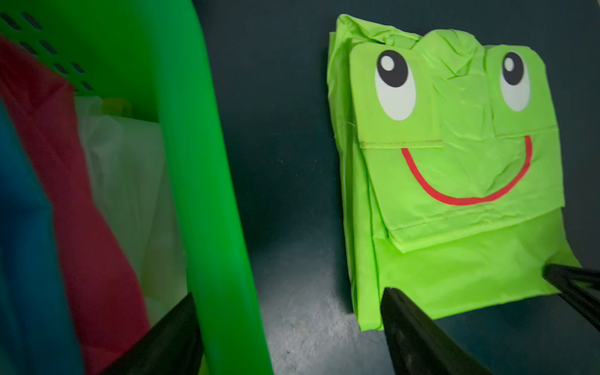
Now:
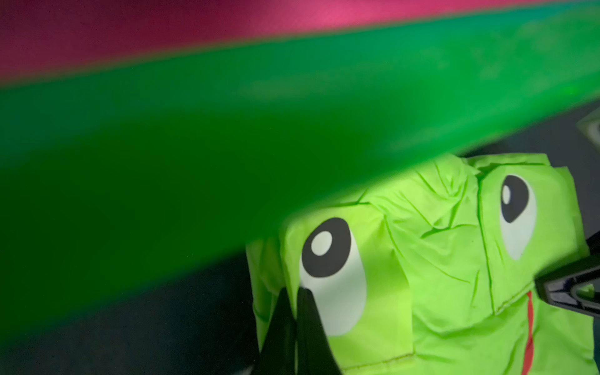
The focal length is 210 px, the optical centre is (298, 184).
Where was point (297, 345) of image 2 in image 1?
on the gripper
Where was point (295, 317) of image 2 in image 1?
on the gripper
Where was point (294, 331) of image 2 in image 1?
on the gripper
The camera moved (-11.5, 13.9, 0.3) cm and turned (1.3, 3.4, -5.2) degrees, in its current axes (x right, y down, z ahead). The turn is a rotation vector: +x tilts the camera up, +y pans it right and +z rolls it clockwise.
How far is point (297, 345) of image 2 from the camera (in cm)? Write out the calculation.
Match in image 1: it moves with the camera, so can't triangulate
Depth by eye ≈ 6.7 cm
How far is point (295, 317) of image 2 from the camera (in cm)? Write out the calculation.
Match in image 1: it moves with the camera, so can't triangulate
Depth by eye ≈ 7.6 cm
